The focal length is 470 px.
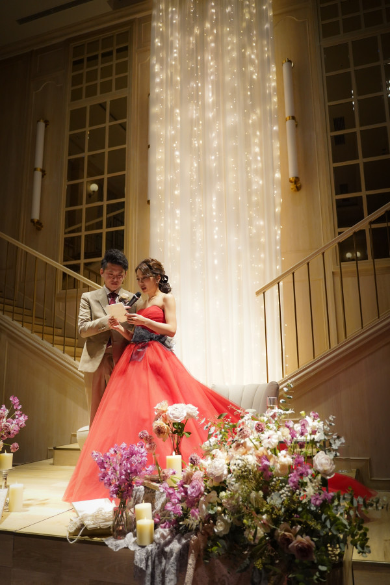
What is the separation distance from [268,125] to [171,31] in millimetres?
1762

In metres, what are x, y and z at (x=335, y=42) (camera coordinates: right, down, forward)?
(1.60, -2.83, 5.28)

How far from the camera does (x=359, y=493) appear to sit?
8.04 ft

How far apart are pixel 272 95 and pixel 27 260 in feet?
12.2

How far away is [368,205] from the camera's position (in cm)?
492

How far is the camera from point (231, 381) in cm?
443

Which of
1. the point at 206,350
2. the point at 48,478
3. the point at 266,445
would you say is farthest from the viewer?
the point at 206,350

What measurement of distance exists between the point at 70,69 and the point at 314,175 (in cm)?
385

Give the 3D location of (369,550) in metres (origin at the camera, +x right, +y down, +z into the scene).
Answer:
(0.53, 0.78, 1.41)

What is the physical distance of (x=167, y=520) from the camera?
180 centimetres

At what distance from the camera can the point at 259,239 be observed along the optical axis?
4699 millimetres

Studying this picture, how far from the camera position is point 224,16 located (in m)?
5.16

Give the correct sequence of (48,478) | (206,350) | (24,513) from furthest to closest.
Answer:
(206,350)
(48,478)
(24,513)

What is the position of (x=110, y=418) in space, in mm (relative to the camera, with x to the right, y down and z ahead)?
(-441, 659, 2441)

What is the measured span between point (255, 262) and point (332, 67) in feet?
8.22

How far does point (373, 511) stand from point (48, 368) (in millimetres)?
3248

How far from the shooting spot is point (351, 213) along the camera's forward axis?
195 inches

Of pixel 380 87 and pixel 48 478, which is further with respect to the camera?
pixel 380 87

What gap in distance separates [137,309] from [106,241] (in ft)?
9.70

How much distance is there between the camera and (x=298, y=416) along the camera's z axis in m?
3.88

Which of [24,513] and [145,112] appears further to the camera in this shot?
[145,112]

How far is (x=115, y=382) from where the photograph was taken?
105 inches

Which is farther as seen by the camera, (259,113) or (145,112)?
(145,112)
